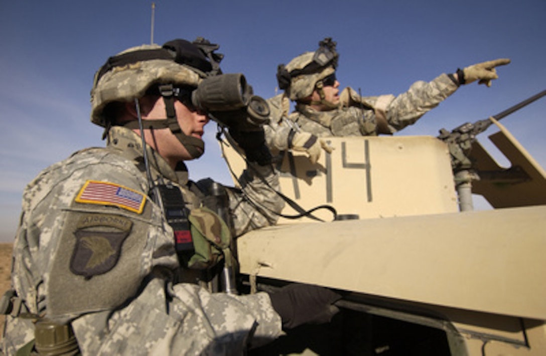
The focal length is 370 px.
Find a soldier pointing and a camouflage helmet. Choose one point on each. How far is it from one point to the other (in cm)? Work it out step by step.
Soldier pointing: pixel (355, 108), depth ≈ 163.8 cm
Camouflage helmet: pixel (150, 71), depth ≈ 81.3 cm
Difference in the image plane ≈ 62.8 cm
Depth difference = 163.8 - 81.3 = 82.5 cm
Straight-line distance = sqrt(difference in the image plane^2 + depth difference^2) = sqrt(62.8^2 + 82.5^2) = 103.7 cm
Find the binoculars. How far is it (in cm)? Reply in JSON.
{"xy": [231, 102], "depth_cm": 79.2}
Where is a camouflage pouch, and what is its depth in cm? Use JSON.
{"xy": [209, 239], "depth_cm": 74.9}
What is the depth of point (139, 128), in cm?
82.8
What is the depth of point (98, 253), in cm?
54.6
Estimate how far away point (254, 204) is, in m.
1.004
